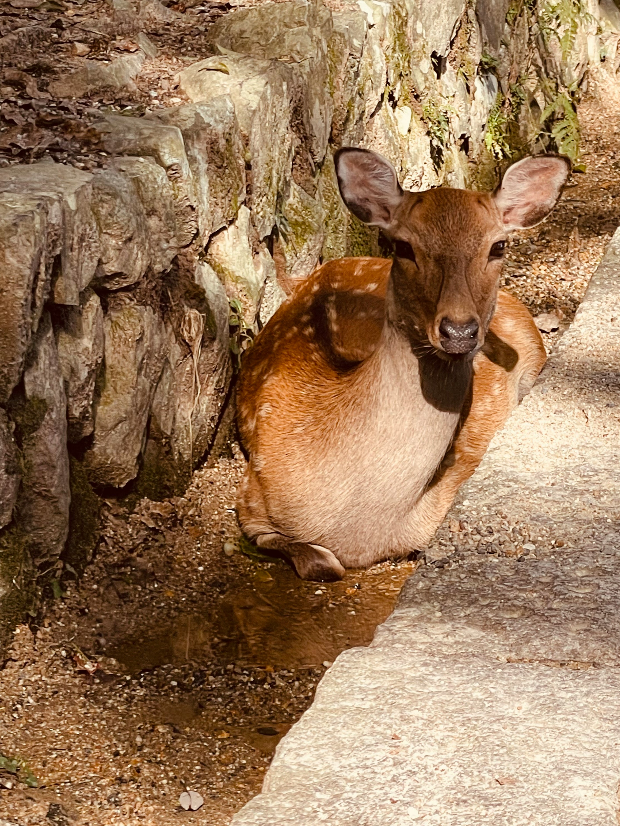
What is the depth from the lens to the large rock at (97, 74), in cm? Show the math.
Edges: (48, 90), (141, 70)
True span across the view ≈ 30.5 cm
Span in the image = √((141 − 48)² + (90 − 70)²) = 95 px
Focal length ≈ 1350 px
Distance = focal length × true span ÷ span in the image = 1350 × 30.5 ÷ 95 = 433.4 cm
